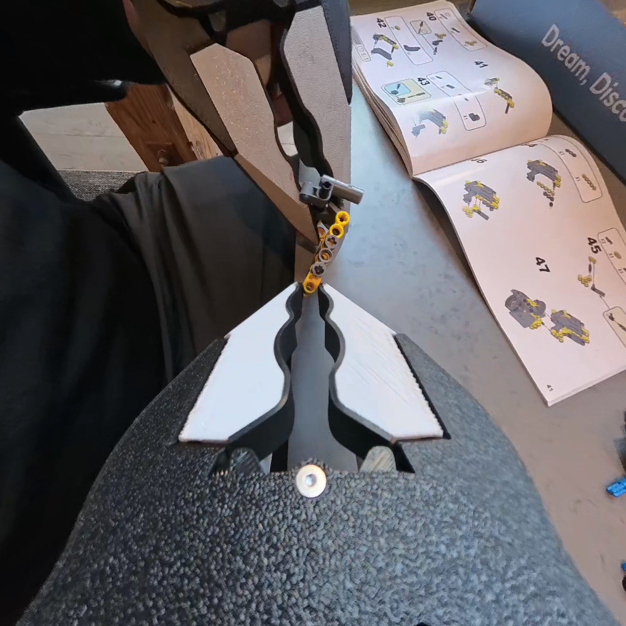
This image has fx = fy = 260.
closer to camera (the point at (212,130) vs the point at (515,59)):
the point at (212,130)
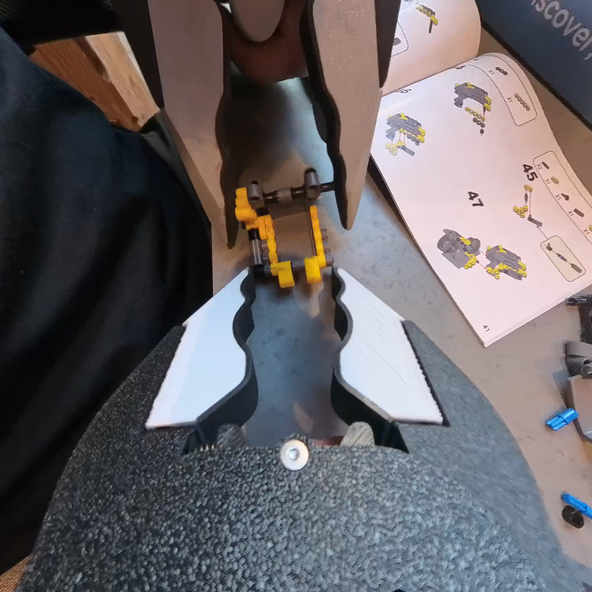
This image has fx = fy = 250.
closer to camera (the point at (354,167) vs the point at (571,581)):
the point at (571,581)
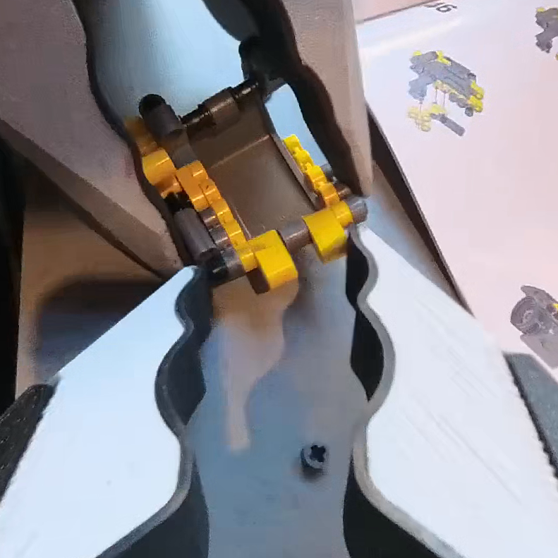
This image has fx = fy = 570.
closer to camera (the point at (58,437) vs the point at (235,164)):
the point at (58,437)
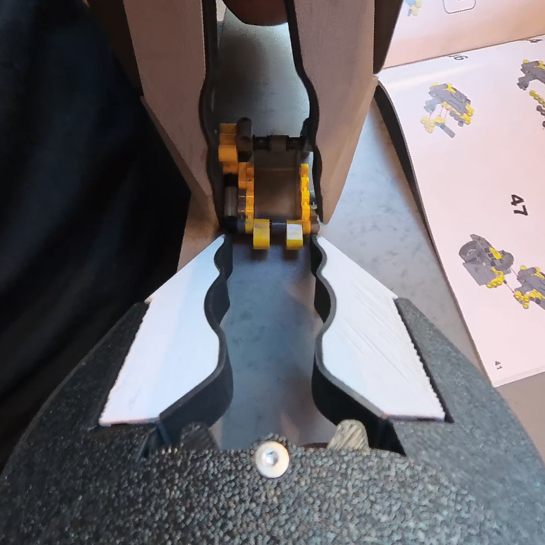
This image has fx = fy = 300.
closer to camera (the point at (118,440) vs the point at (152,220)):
the point at (118,440)
